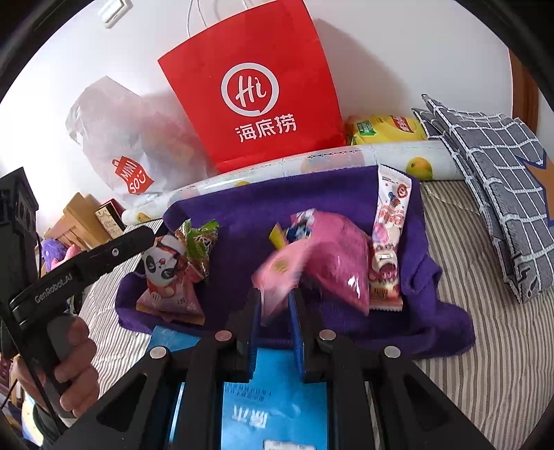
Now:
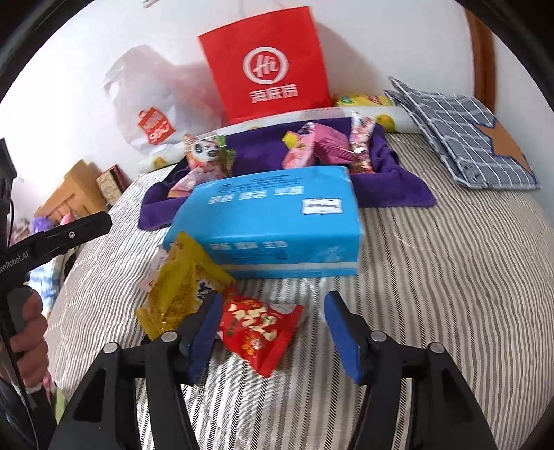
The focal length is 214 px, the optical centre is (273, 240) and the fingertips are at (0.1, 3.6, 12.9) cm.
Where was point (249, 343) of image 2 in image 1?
out of view
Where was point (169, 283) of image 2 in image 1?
out of view
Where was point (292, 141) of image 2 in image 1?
[279, 242]
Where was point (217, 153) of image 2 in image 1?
[175, 269]
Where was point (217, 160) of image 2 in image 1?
[182, 269]
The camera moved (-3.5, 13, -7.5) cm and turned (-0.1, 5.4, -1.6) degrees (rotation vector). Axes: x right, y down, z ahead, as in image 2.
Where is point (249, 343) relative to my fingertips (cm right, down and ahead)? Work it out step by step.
In image 1: out of view, so can't triangulate
Estimated depth ~ 12.7 cm
Right of the camera ~ -1.6 cm
Down from the camera ~ 6.7 cm
From the fingertips = (right, down, depth) - fingertips = (-1.6, 6.7, 12.7) - (0.1, 3.6, 12.9) = (-1.7, 3.1, -0.2) cm
Between the fingers? no
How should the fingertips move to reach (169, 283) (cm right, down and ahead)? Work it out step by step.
In image 1: out of view, so can't triangulate
Estimated depth ~ 12.9 cm
Right of the camera ~ -6.9 cm
Down from the camera ~ 2.9 cm
From the fingertips = (right, down, depth) - fingertips = (-6.9, 2.9, 12.9) - (0.1, 3.6, 12.9) = (-7.0, -0.7, 0.0) cm
Between the fingers? no
